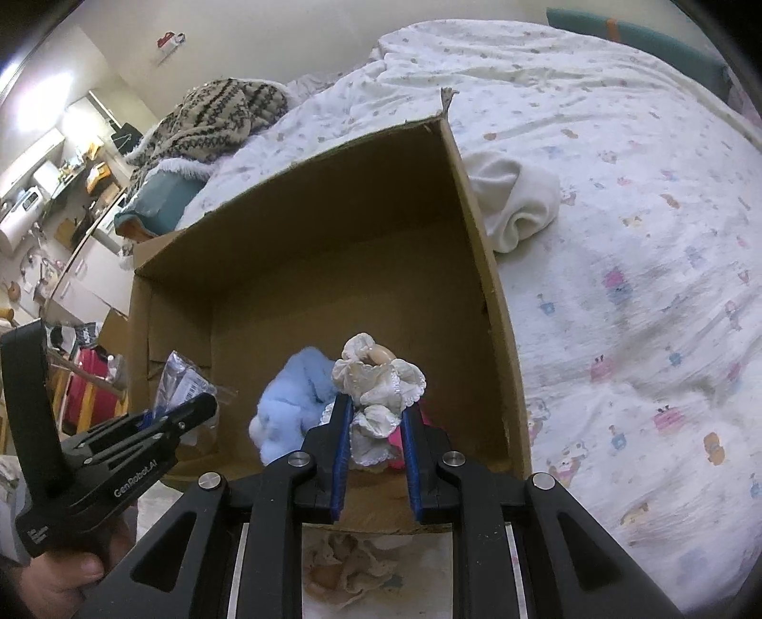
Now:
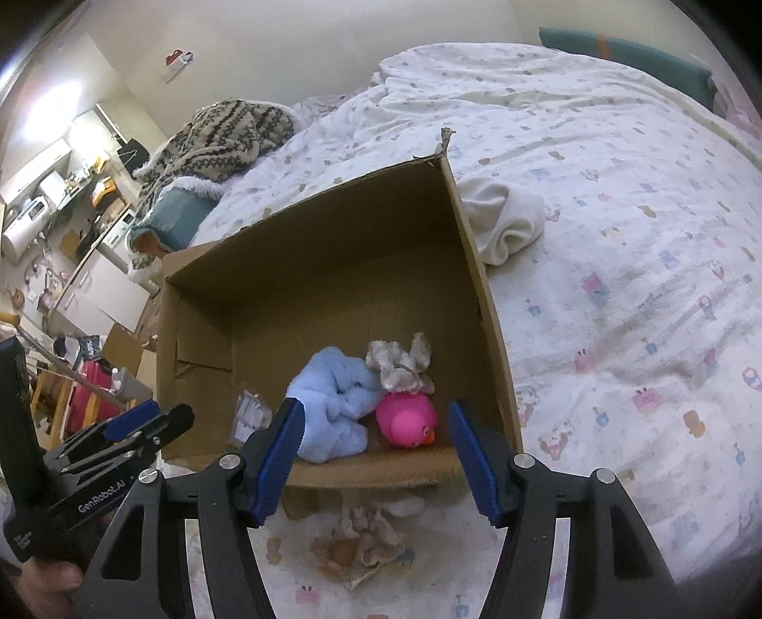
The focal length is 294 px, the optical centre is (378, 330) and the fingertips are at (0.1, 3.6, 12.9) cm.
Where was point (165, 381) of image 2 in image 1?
[137, 383]
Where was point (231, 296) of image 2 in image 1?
[208, 286]
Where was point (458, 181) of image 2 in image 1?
[463, 154]
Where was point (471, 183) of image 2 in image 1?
[476, 158]
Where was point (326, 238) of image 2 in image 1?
[306, 219]
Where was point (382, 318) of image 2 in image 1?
[373, 312]
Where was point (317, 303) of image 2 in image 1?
[299, 293]
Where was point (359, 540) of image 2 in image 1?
[341, 566]
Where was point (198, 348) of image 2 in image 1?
[173, 346]
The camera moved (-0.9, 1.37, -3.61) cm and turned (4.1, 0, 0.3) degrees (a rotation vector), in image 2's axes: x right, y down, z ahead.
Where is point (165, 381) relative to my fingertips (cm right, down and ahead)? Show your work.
In image 1: (137, 383)
Lens distortion: too large to triangulate
Depth by eye ~ 22.0 cm
Right of the camera ~ -20.1 cm
Down from the camera ~ 4.8 cm
From the fingertips = (right, down, depth) - fingertips = (-20.1, 4.8, 22.0) - (0.1, 3.6, 12.9) = (-20.2, 1.2, 9.1) cm
If I closed now, would that point be between the fingertips? no
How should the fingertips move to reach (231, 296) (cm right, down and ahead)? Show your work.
In image 1: (208, 286)
Lens distortion: too large to triangulate
Depth by eye ~ 30.0 cm
Right of the camera ~ -16.7 cm
Down from the camera ~ -3.8 cm
From the fingertips = (right, down, depth) - fingertips = (-16.7, -3.8, 30.0) - (0.1, 3.6, 12.9) = (-16.8, -7.4, 17.1) cm
If I closed now, would that point be between the fingertips? no
